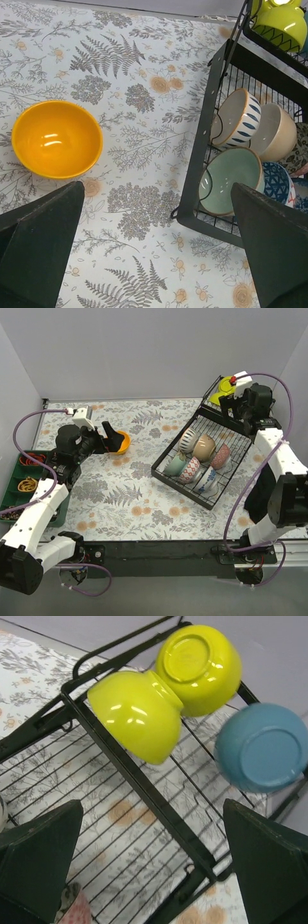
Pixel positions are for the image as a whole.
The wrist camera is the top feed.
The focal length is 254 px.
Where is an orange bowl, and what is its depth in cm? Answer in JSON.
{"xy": [57, 138], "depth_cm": 35.9}
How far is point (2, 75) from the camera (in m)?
0.384
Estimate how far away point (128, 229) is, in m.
0.381
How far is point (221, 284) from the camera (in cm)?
41.1
